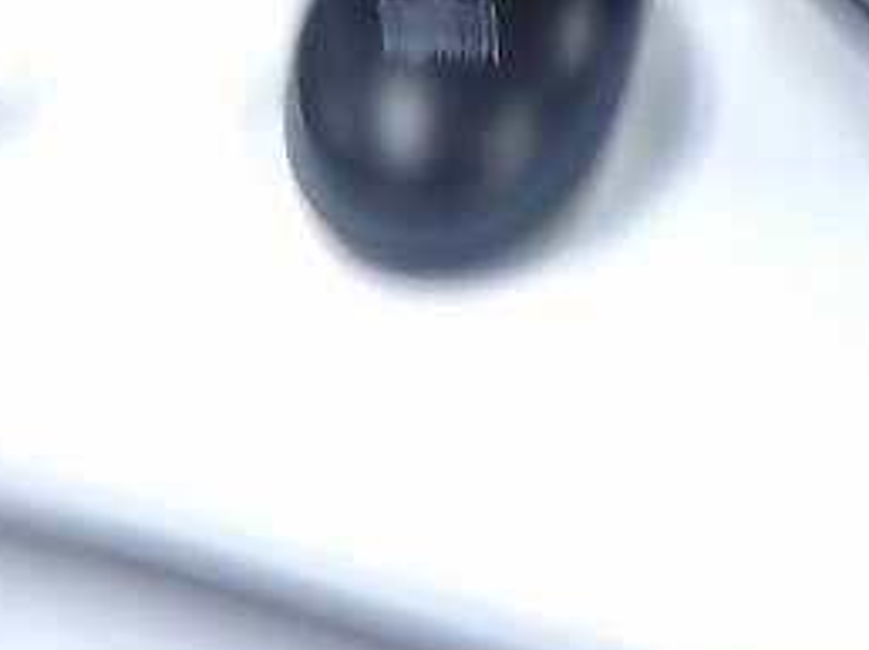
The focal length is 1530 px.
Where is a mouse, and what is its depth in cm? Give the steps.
Location: (459, 65)
Endpoints: (299, 46), (604, 142)
Size in pixels = √((604 − 299)² + (142 − 46)²) = 320 px
True size ≈ 5.4 cm
Depth = focal length × true size / size in pixels = 1530 × 5.4 / 320 = 25.8 cm
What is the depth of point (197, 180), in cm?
28.3
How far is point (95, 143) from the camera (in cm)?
29.7
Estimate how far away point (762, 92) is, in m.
0.292
